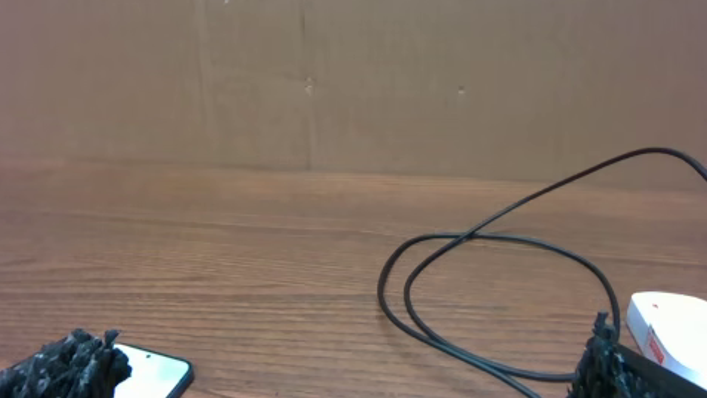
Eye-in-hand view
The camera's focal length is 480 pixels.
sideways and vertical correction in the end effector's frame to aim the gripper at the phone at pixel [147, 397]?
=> 13.2 cm left / 18.6 cm down
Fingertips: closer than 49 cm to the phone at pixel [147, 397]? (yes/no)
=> yes
